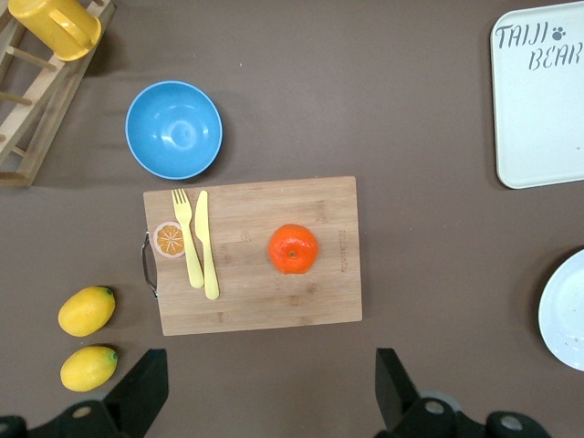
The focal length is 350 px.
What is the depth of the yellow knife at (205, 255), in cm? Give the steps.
True size ≈ 16.8 cm
Opposite edges: (199, 195), (211, 300)
Apparent size = √((211 − 199)² + (300 − 195)²) = 106 px
Depth = focal length × true size ÷ apparent size = 350 × 16.8 ÷ 106 = 55.5 cm
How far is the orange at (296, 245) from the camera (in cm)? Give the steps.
True size ≈ 7.1 cm
Opposite edges: (275, 267), (310, 232)
Apparent size = √((310 − 275)² + (267 − 232)²) = 49 px
Depth = focal length × true size ÷ apparent size = 350 × 7.1 ÷ 49 = 50.7 cm
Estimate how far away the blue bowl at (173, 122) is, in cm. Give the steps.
True size ≈ 13.4 cm
Opposite edges: (173, 81), (173, 179)
Apparent size = 179 − 81 = 98 px
Depth = focal length × true size ÷ apparent size = 350 × 13.4 ÷ 98 = 47.9 cm
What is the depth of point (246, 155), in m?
0.549
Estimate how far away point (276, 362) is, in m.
0.599
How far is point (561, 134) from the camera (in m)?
0.554
